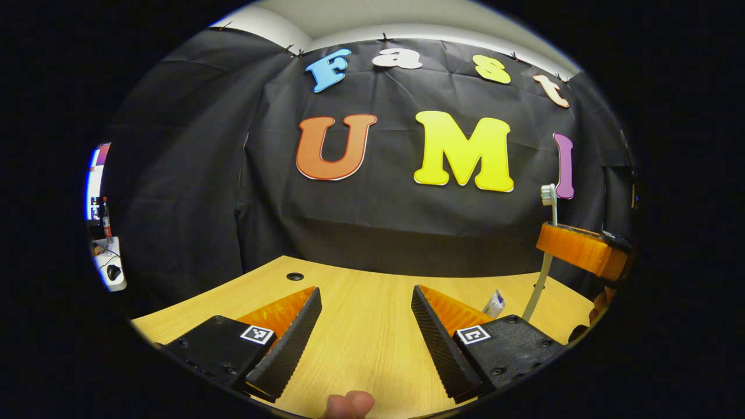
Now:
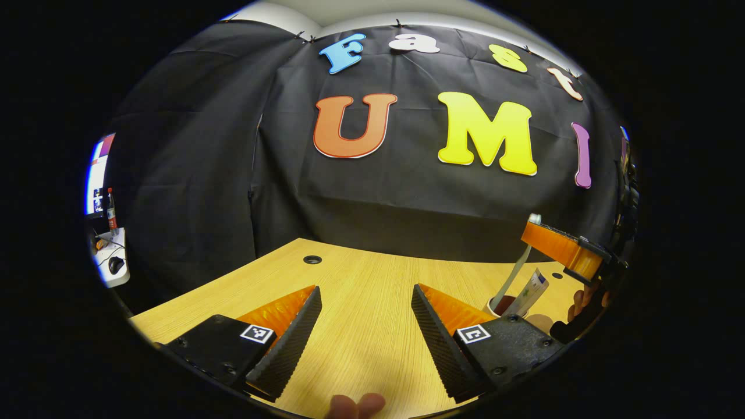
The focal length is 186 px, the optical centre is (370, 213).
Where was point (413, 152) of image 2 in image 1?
[390, 174]
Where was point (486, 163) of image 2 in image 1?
[461, 182]
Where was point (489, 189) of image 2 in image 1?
[464, 208]
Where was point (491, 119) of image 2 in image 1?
[468, 137]
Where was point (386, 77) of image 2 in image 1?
[367, 96]
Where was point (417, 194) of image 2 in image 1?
[394, 214]
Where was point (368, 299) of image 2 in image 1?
[344, 314]
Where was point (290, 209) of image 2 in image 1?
[274, 227]
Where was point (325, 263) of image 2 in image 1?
[308, 279]
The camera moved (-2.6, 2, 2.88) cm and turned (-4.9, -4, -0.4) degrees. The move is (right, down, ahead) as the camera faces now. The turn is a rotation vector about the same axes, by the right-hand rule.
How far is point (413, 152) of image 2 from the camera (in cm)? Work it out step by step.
Same point in image 1: (390, 174)
Lens distortion: too large to triangulate
Depth ≈ 51.6 cm
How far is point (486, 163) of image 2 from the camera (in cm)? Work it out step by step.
Same point in image 1: (461, 182)
Lens distortion: too large to triangulate
Depth ≈ 45.7 cm
